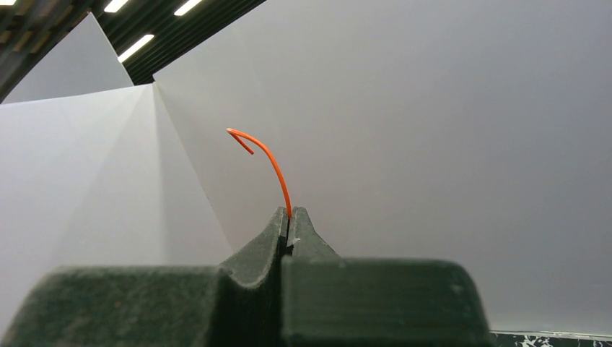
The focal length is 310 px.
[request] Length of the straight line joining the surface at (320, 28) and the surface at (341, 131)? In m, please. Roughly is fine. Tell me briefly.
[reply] Close to 0.25 m.
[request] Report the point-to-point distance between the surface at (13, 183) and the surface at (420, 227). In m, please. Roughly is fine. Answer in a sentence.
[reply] It's about 0.98 m.
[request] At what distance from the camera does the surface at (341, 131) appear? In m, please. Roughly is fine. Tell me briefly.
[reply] Close to 0.81 m.
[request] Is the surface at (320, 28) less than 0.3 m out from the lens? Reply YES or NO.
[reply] NO
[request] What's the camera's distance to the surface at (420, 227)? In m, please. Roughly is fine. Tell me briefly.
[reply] Approximately 0.81 m.
